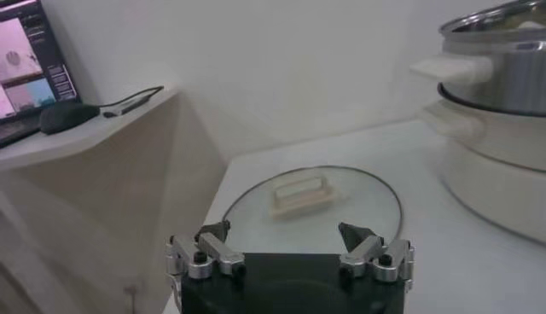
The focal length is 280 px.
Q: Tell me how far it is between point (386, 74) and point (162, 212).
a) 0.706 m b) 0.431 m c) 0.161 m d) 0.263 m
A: a) 0.706 m
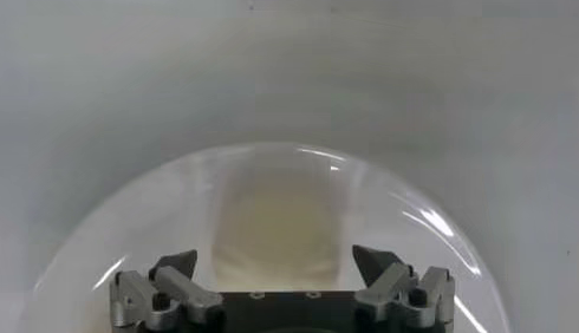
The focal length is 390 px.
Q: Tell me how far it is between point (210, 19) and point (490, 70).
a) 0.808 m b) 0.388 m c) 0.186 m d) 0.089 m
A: c) 0.186 m
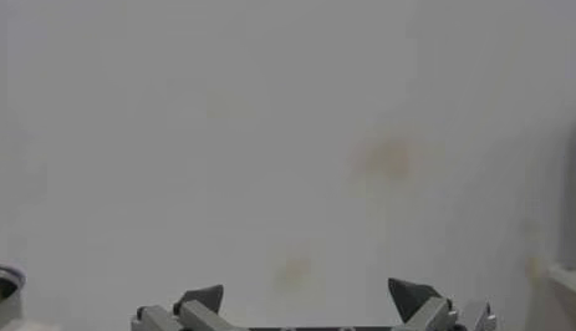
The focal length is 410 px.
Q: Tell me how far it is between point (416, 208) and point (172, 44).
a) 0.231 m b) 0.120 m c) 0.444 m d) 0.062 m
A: c) 0.444 m
